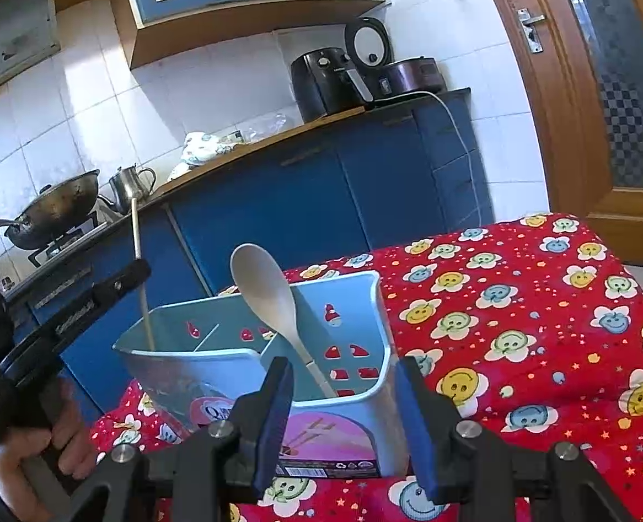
foreground pick, the blue holder at [252, 366] vs the red tablecloth at [533, 339]: the blue holder
depth to the wooden spoon at [274, 306]: 19.8 cm
camera depth of the spot at pixel [335, 81]: 107.9 cm
the spot at pixel [492, 305] vs the spot at pixel [82, 321] nearer camera: the spot at pixel [82, 321]
farther of the spot at pixel [472, 299] and the spot at pixel [606, 447]: the spot at pixel [472, 299]
